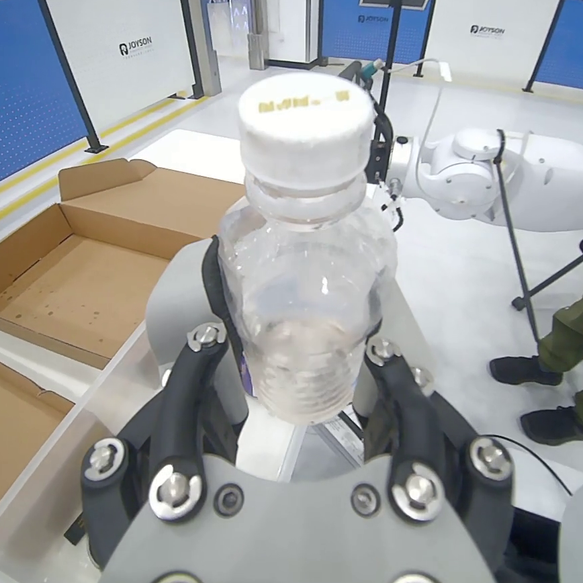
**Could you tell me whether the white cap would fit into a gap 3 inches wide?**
yes

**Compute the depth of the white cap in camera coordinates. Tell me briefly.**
Close to 3 inches.

